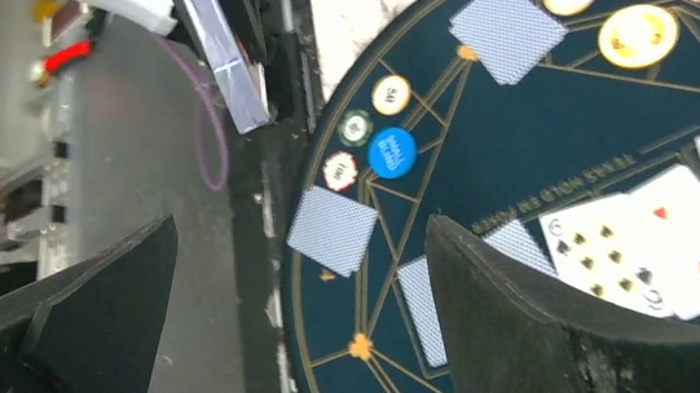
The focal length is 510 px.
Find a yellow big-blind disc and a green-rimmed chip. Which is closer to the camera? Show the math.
Yellow big-blind disc: at (639, 35), depth ≈ 38.6 cm
Green-rimmed chip: at (355, 128), depth ≈ 52.8 cm
Comparison: 38.6 < 52.8
Answer: yellow big-blind disc
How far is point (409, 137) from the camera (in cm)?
48.6
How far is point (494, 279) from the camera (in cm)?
9.3
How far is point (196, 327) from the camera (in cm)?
61.3
